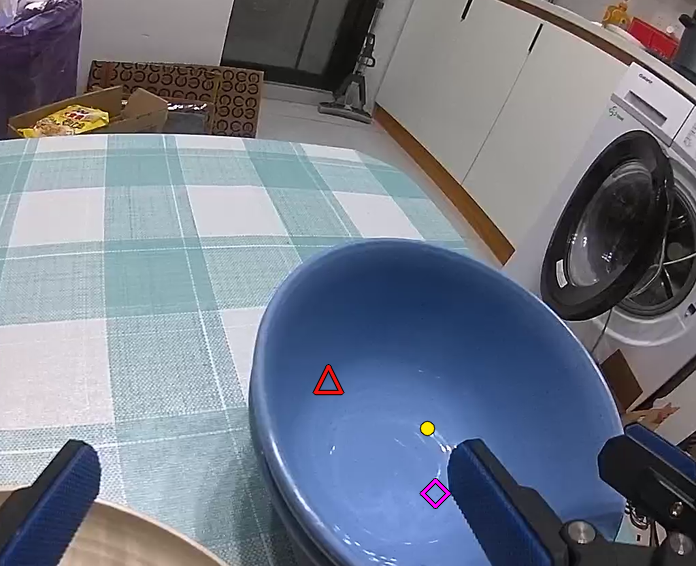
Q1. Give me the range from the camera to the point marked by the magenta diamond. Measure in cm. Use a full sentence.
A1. The distance from the camera to the point marked by the magenta diamond comes out to 18.1 cm.

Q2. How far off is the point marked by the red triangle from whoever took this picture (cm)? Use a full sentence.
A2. The point marked by the red triangle is at a depth of 19.0 cm.

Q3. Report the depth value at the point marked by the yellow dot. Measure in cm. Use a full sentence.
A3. Seen from the camera, the point marked by the yellow dot lies at a depth of 20.5 cm.

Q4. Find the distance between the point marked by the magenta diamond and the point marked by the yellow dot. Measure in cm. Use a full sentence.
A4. As the crow flies, the point marked by the magenta diamond to the point marked by the yellow dot is 3.5 cm.

